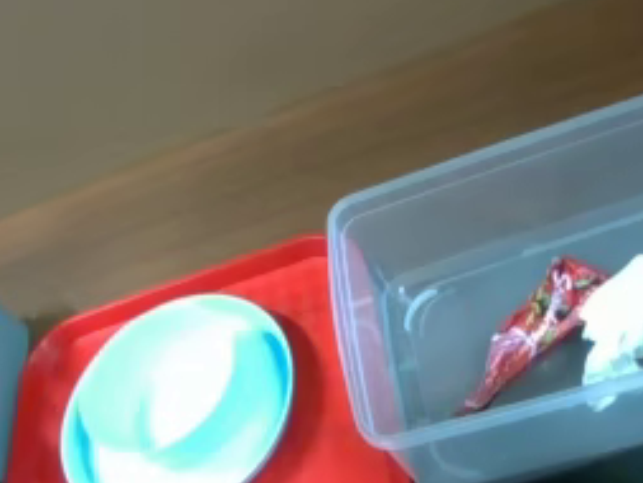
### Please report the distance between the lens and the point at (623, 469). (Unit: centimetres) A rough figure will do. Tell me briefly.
Its depth is about 45 centimeters.

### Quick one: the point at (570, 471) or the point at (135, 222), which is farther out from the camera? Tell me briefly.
Probably the point at (135, 222).

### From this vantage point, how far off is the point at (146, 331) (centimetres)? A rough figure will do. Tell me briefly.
The depth is 65 centimeters.

